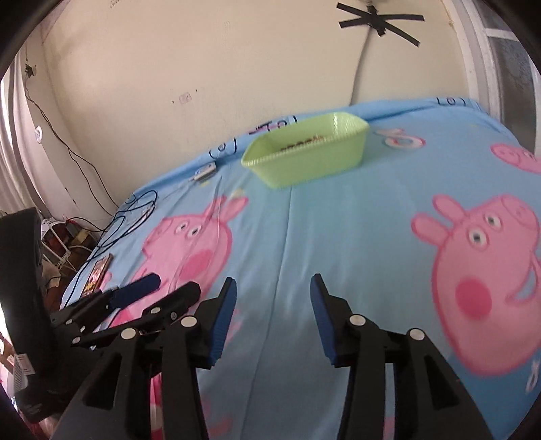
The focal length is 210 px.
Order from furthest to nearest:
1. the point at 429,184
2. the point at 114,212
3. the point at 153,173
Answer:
the point at 114,212 > the point at 153,173 > the point at 429,184

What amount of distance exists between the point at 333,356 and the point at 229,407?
0.09m

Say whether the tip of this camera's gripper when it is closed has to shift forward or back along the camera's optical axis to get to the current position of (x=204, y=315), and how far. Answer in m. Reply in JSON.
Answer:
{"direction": "back", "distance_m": 0.046}

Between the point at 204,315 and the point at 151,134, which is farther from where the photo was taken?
the point at 151,134

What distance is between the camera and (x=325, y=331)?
81mm

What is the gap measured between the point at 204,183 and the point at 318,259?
14.10 inches

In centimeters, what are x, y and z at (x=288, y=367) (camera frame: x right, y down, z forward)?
(1.0, 8.5, 11.0)

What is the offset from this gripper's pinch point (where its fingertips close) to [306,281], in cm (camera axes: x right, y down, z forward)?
(2.5, 0.2, 2.4)

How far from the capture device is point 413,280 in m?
0.12

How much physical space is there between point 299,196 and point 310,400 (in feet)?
0.70

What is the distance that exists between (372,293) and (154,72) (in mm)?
655

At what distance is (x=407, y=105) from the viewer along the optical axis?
0.33 m

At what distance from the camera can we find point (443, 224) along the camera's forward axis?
5.19 inches

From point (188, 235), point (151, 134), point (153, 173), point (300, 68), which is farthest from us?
point (153, 173)

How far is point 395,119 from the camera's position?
33.7 cm

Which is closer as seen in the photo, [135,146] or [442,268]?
[442,268]

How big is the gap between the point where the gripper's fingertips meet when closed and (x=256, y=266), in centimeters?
5.9

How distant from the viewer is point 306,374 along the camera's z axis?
0.335ft

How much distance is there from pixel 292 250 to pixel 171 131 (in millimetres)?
527

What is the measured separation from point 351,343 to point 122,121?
755 millimetres

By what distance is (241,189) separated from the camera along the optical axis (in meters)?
0.33

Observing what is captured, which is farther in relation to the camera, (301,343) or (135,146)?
(135,146)

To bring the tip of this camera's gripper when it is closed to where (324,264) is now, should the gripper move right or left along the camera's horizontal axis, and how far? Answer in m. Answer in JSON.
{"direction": "right", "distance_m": 0.040}

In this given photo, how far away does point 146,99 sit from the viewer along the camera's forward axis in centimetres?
42.3

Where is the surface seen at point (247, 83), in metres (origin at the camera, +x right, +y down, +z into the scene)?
(-0.058, -0.345, 0.395)

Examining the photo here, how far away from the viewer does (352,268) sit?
145 millimetres

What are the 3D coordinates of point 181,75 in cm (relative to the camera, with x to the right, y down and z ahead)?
(-23.1, -39.7, 38.1)
